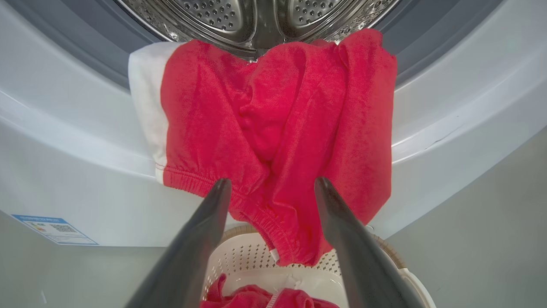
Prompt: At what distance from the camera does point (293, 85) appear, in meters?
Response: 0.172 m

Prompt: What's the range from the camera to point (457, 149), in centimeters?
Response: 22.8 cm

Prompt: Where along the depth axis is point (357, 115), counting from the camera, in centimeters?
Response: 16.0 cm

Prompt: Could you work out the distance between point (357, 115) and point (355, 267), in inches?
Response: 4.9 in

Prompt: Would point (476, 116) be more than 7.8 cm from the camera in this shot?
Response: yep

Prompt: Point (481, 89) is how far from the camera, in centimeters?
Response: 18.2 cm

